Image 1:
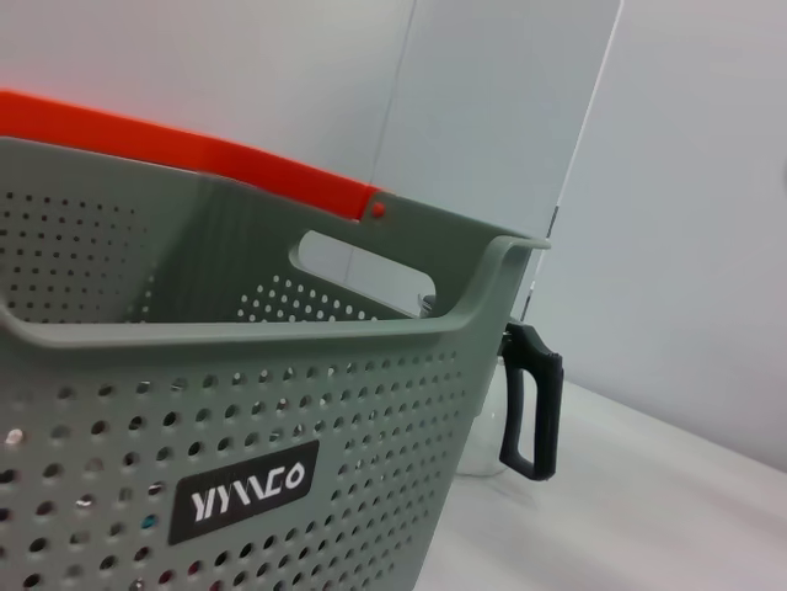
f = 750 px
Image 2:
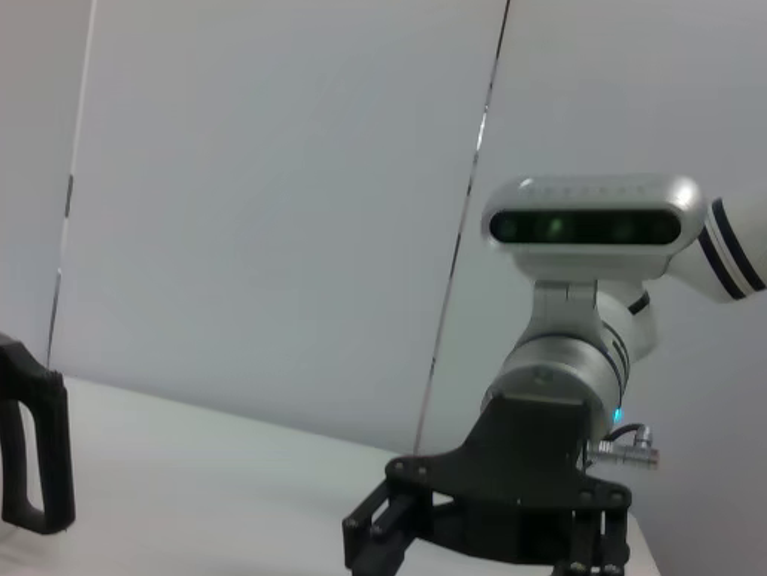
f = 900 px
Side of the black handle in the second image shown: left.
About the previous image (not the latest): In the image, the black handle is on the right.
